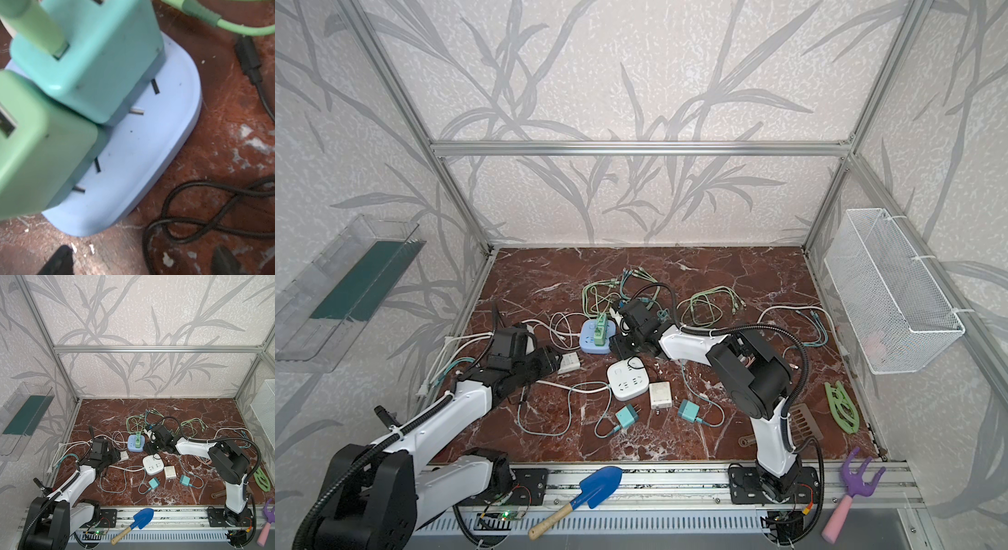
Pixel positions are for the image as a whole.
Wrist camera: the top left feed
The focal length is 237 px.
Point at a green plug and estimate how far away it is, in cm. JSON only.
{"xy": [19, 146], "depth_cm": 6.4}
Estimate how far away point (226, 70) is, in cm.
13.0
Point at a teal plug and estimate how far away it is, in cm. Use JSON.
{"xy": [99, 40], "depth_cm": 6.3}
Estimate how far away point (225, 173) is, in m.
0.121
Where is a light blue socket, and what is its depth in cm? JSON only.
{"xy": [139, 165], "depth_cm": 10.1}
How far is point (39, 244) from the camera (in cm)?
14.1
